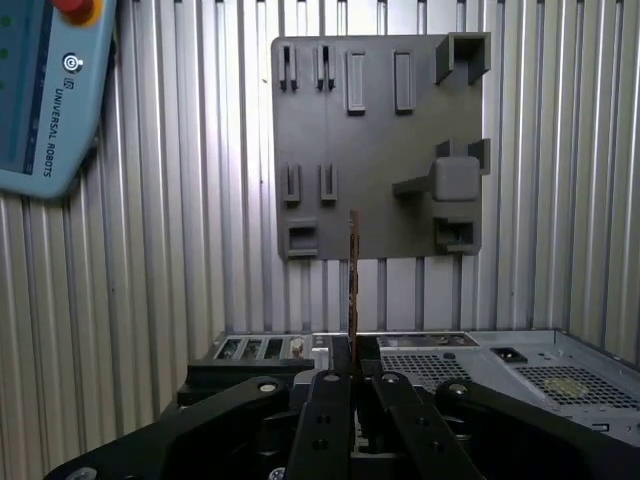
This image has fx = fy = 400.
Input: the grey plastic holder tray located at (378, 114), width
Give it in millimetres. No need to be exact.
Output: 198 millimetres.
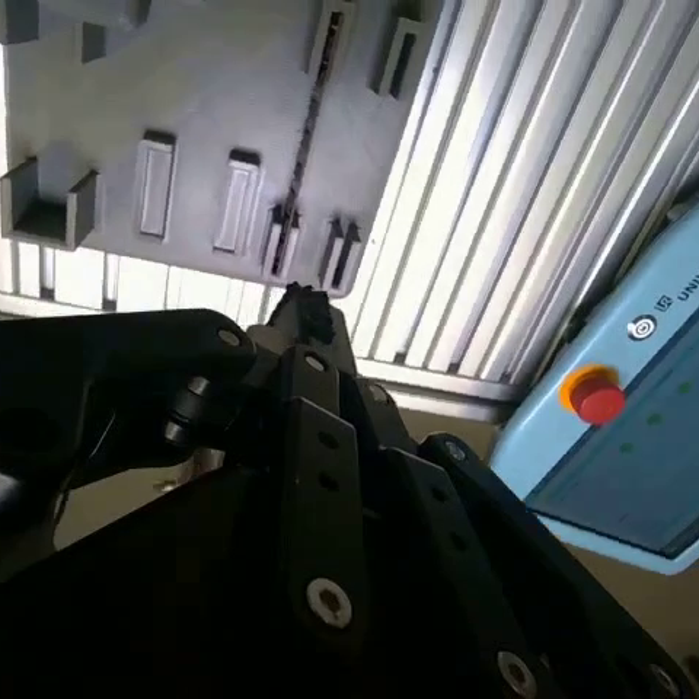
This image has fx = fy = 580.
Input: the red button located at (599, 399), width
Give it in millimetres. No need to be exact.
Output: 27 millimetres.
